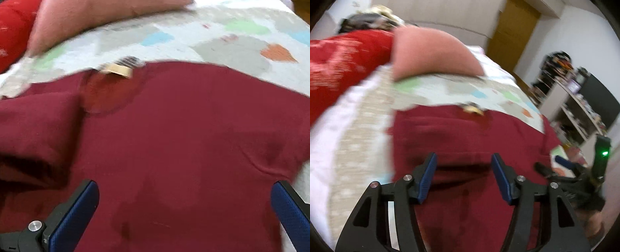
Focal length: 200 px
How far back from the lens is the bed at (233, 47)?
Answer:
Roughly 29.6 cm.
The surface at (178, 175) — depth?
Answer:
About 17.7 cm from the camera.
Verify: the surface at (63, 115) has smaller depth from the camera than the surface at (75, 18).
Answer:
yes
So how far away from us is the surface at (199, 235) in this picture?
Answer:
Looks like 13.9 cm.
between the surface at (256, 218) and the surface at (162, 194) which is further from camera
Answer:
The surface at (162, 194), I'd say.
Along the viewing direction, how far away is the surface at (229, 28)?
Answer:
I'd estimate 34.8 cm.
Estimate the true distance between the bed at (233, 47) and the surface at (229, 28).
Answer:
Roughly 8.5 cm.
